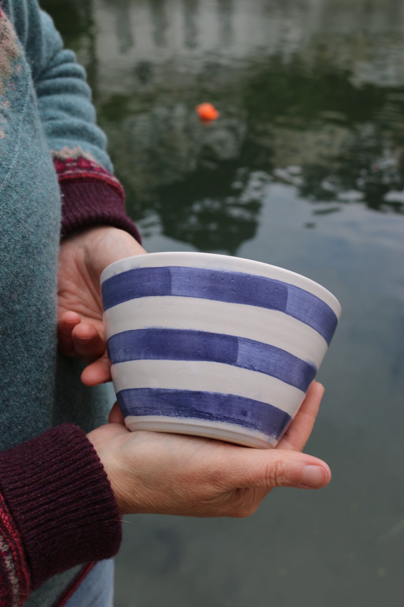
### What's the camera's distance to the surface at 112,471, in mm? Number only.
459

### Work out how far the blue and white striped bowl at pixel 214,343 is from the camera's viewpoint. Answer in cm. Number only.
43.0

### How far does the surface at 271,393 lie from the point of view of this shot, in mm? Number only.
442

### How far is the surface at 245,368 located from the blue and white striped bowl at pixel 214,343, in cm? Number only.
2.4

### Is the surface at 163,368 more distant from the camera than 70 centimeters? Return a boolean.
false

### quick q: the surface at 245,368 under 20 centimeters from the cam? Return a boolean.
false

